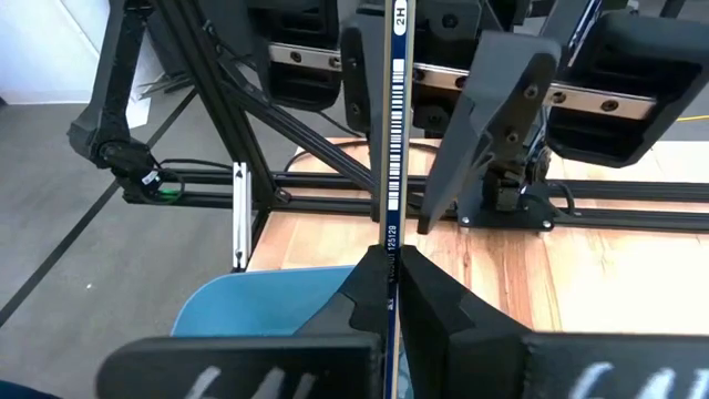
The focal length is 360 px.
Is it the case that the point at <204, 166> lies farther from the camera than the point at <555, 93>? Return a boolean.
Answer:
true
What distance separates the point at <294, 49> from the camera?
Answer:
0.17 m
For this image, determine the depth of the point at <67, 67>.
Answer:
2.61 m
